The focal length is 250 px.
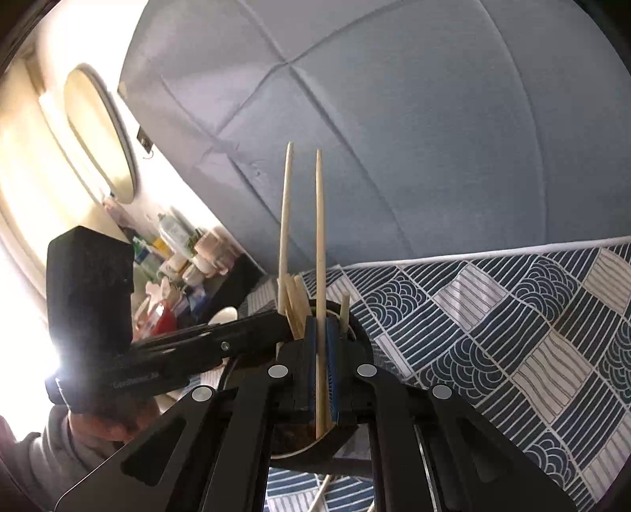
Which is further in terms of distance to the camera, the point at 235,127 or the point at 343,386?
the point at 235,127

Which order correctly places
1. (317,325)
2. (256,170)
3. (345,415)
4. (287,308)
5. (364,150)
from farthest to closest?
(256,170), (364,150), (287,308), (317,325), (345,415)

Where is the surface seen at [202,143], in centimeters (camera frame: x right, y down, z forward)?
(-19.7, -19.8, 36.4)

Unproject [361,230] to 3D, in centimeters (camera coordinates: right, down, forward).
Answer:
(6.8, -3.8, 35.9)

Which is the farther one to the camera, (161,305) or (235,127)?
(161,305)

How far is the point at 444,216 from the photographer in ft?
0.890

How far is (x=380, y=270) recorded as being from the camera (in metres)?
0.385

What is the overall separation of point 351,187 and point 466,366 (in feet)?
0.836

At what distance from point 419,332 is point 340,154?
235mm

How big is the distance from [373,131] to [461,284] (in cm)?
21.6

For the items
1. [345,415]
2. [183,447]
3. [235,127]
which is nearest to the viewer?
[183,447]

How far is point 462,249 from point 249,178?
0.344 m

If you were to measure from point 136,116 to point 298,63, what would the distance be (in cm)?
44.1

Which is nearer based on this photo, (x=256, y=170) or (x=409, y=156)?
(x=409, y=156)

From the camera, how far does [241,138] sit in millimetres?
322

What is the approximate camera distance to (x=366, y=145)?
251 mm

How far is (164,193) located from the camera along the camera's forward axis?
572 millimetres

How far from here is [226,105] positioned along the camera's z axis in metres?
0.283

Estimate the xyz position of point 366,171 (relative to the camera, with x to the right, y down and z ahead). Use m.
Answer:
(0.061, -0.102, 0.278)

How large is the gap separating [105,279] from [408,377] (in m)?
0.297

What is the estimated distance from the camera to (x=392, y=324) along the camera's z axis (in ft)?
0.983

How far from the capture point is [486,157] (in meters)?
0.189

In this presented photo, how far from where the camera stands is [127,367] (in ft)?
0.245
